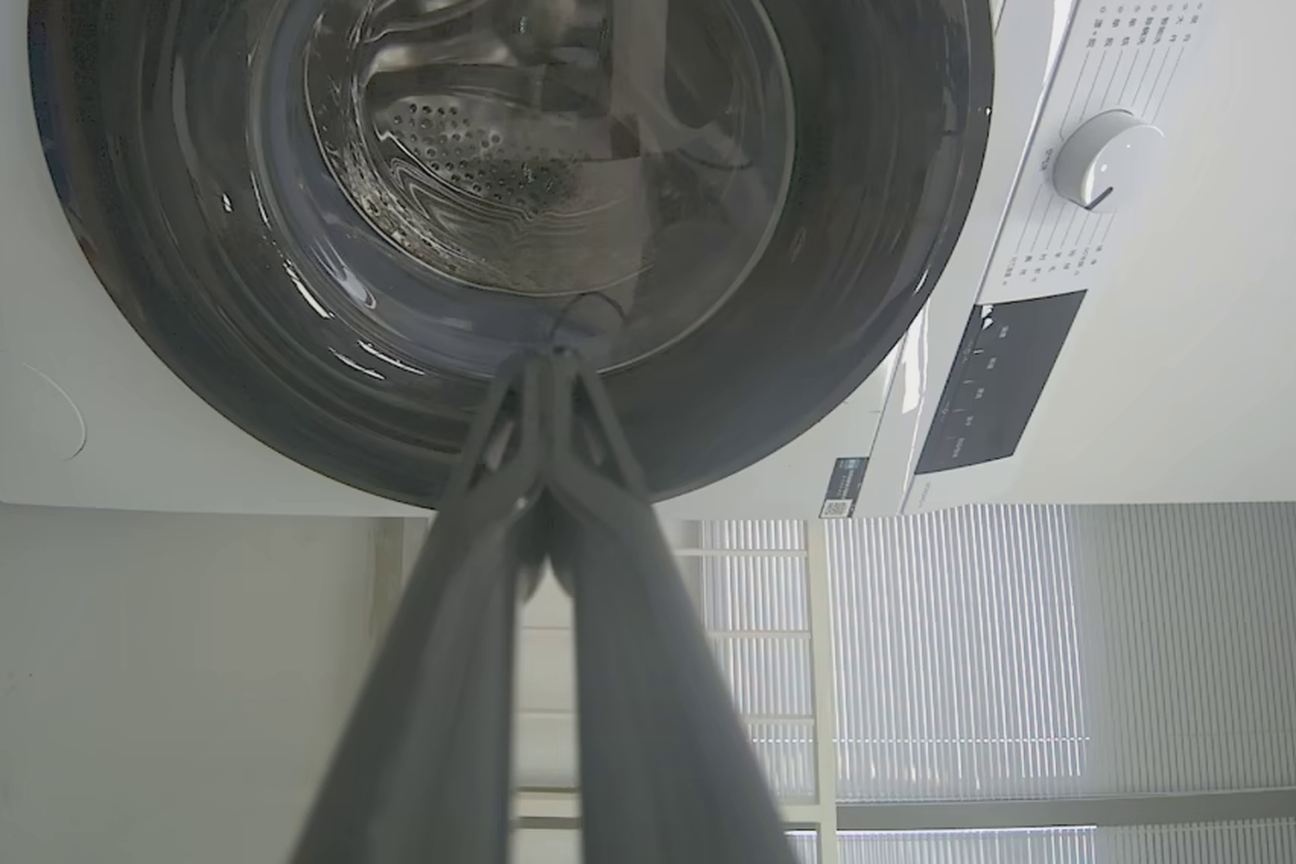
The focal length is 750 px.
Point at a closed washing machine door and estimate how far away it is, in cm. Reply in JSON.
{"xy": [143, 146], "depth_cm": 39.1}
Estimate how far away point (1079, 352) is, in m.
0.55
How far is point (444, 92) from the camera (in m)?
0.45
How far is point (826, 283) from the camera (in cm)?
43.6
